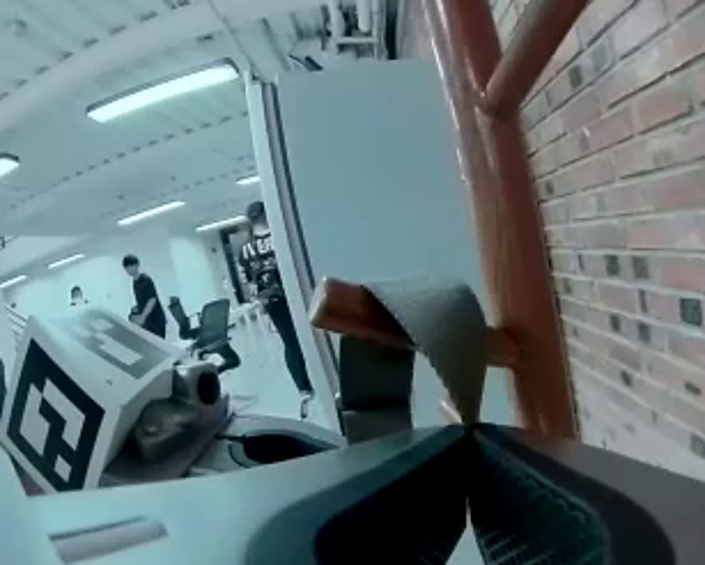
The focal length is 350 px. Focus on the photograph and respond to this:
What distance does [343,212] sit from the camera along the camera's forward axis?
0.727 metres

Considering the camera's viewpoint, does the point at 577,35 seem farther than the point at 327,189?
No

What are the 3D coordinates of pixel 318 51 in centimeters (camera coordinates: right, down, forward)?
(-38.6, -183.1, 258.7)

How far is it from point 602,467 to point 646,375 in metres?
0.598

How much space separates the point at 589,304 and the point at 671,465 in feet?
1.206

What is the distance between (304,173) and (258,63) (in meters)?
2.759

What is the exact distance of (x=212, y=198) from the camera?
5138 millimetres

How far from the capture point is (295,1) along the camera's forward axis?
76.24 inches

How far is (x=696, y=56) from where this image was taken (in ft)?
0.679

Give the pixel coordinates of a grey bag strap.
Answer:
(428,331)

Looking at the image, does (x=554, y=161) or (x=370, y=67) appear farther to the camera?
(x=370, y=67)

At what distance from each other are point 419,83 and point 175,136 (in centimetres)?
425.1

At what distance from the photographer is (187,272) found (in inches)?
223.63

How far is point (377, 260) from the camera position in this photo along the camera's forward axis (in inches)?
28.84

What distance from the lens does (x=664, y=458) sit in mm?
422

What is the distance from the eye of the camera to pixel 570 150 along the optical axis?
1.757ft

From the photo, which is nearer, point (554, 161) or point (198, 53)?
point (554, 161)

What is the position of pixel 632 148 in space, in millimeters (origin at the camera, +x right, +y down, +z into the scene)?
(390, -201, 364)
